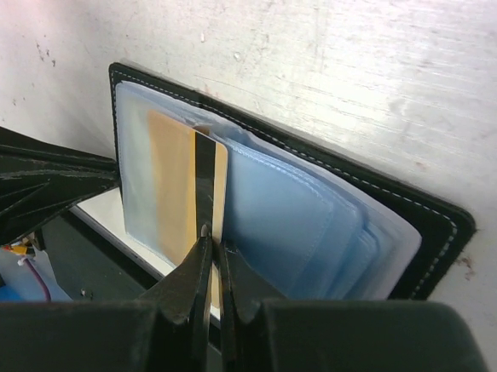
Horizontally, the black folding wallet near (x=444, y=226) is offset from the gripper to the right.
